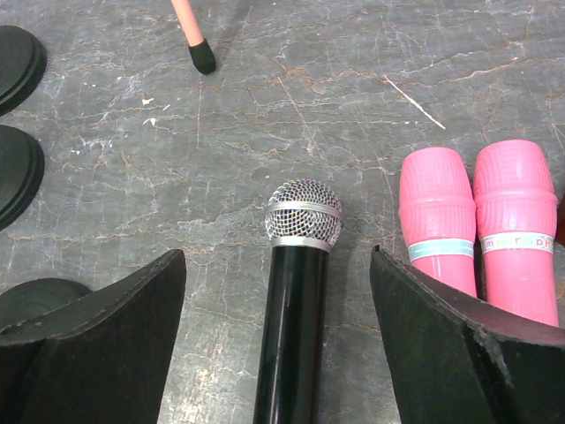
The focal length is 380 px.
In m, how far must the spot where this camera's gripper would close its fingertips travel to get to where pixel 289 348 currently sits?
0.072

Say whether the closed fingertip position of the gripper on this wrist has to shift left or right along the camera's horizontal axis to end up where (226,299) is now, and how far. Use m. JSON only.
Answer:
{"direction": "left", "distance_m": 0.036}

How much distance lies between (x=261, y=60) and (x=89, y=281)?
233mm

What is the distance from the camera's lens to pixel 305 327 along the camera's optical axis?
0.663 ft

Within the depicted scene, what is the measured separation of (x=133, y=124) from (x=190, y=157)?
0.228 feet

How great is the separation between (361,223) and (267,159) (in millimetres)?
89

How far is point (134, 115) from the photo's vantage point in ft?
1.115

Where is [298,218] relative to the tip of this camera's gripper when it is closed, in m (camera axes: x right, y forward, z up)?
(0.011, 0.069, 0.013)

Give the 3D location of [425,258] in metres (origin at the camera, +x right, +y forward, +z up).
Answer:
(0.082, 0.218, -0.026)

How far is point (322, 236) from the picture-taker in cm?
21.9

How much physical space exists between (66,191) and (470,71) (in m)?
0.345

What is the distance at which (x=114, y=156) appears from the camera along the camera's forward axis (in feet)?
1.069

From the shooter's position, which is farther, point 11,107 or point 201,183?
point 11,107

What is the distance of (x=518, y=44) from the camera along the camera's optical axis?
0.997 feet

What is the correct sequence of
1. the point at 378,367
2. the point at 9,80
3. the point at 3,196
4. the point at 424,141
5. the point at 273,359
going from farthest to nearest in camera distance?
the point at 9,80, the point at 3,196, the point at 424,141, the point at 378,367, the point at 273,359

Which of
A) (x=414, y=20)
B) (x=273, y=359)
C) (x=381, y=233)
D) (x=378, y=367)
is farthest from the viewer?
(x=414, y=20)

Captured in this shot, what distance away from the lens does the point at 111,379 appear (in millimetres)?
84

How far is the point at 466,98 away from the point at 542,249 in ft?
0.458

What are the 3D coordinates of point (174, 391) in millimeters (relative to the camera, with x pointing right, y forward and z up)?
(-69, 243, -115)

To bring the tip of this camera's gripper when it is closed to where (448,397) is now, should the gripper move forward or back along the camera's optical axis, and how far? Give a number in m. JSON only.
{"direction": "back", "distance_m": 0.068}

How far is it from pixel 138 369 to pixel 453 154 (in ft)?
0.686

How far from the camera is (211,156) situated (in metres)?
0.309

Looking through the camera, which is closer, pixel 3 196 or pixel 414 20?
pixel 3 196

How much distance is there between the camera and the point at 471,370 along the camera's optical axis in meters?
0.071

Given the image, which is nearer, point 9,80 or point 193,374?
point 193,374

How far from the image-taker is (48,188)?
1.062 feet

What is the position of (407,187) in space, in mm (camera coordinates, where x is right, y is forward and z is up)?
(77, 234, 15)
